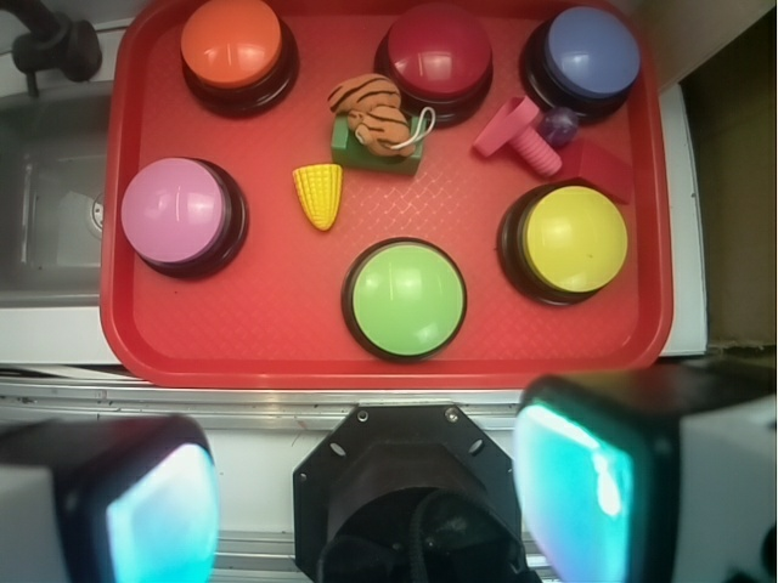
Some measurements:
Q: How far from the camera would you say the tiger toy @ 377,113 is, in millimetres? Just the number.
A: 244
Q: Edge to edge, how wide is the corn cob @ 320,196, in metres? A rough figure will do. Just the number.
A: 0.03
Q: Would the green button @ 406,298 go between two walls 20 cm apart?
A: yes
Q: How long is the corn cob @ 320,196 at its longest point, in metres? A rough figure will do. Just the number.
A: 0.04
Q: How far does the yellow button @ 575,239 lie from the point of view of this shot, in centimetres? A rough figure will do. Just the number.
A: 25
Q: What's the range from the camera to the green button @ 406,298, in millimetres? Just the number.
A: 254
